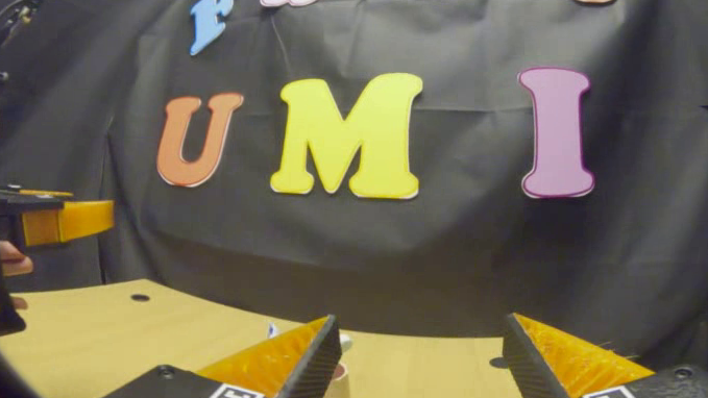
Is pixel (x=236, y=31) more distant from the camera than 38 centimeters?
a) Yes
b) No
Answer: a
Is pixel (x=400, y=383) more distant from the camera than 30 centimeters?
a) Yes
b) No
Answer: a
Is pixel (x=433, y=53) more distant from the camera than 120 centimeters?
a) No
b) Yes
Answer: a
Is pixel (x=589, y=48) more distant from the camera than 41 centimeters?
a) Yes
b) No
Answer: a
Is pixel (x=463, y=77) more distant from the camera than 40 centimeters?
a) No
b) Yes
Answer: b
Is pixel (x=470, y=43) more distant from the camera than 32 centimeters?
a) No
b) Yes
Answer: b
